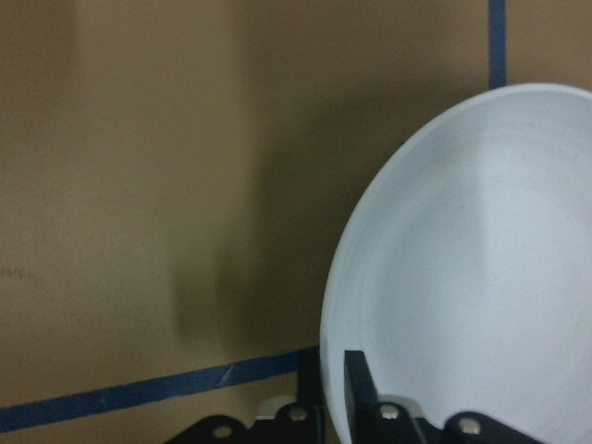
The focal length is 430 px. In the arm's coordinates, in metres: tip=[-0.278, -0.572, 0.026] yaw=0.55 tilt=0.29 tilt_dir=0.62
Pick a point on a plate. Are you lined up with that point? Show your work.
Plate: pixel (459, 286)
Where the gripper would land: (329, 375)
Offset right in the picture ≈ 0.066 m
Offset up in the picture ≈ 0.025 m
Picture right, in the arm's axes = (cos(yaw), sin(yaw)) = (cos(0.55), sin(0.55)) = (0.853, 0.523)
Picture up, in the arm's axes = (-sin(yaw), cos(yaw)) = (-0.523, 0.853)
Move = offset right × picture right + offset up × picture up = 0.066 × (0.853, 0.523) + 0.025 × (-0.523, 0.853) = (0.043, 0.056) m
Target = tip + move = (-0.278, -0.572) + (0.043, 0.056) = (-0.235, -0.516) m
Distance to move = √(0.043² + 0.056²) = 0.071 m
Lined up (within 0.02 m)? 0.071 ≥ 0.02, so no
